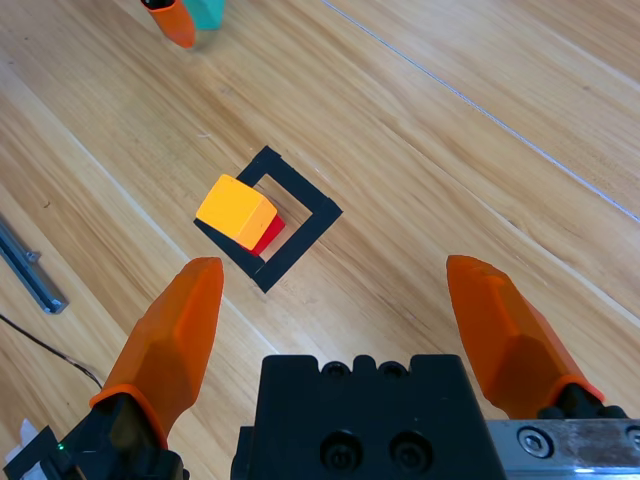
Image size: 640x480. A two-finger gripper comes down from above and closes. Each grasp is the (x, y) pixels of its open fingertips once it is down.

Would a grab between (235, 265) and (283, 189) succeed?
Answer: Yes

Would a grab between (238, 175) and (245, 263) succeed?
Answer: Yes

